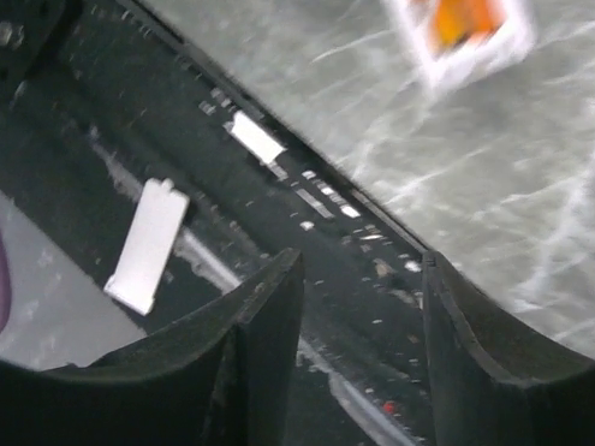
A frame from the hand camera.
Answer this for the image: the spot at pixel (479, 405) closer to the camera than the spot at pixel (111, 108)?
Yes

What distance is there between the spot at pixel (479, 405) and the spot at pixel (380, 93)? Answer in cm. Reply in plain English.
Around 18.6 cm, point to point.

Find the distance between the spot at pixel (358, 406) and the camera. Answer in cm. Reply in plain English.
Maybe 23.8 cm.

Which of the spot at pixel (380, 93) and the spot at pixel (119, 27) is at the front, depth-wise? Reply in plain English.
That would be the spot at pixel (380, 93).

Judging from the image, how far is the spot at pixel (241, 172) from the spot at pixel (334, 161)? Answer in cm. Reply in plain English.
Roughly 4.7 cm.

